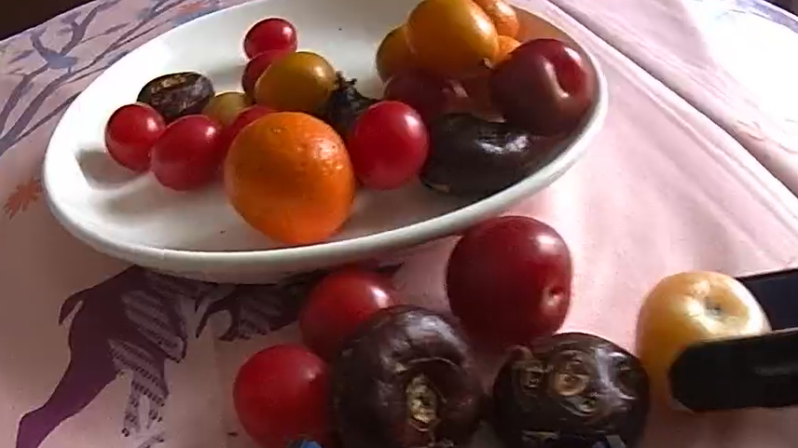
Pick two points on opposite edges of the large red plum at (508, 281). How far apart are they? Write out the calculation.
True span ≈ 3.7 cm
Edge pixels: (448, 299), (572, 264)
Apparent span = √((572 - 448)² + (299 - 264)²) = 129 px
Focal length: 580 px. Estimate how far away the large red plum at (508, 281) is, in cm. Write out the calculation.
Depth = focal length × true span / apparent span = 580 × 3.7 / 129 = 16.6 cm
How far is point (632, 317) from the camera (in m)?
0.185
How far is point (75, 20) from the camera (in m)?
0.436
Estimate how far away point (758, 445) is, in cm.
14.7
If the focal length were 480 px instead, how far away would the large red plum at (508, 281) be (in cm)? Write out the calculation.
Depth = focal length × true span / apparent span = 480 × 3.7 / 129 = 13.8 cm
